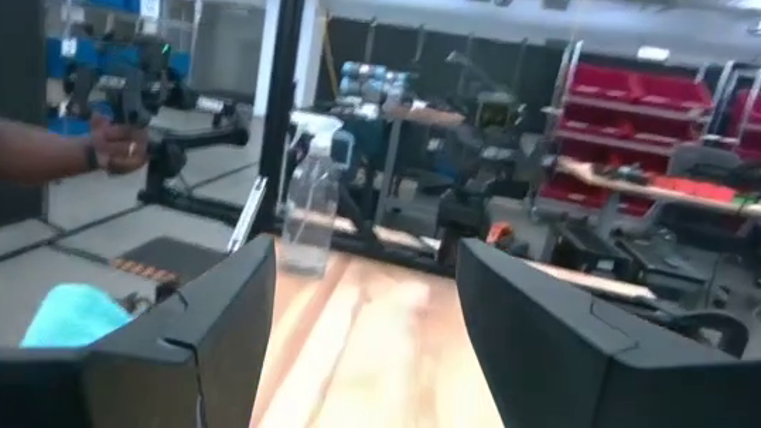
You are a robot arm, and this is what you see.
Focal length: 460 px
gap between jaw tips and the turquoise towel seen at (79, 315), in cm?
21.9 centimeters
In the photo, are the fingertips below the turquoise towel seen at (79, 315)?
no
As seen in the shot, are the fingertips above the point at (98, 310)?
yes
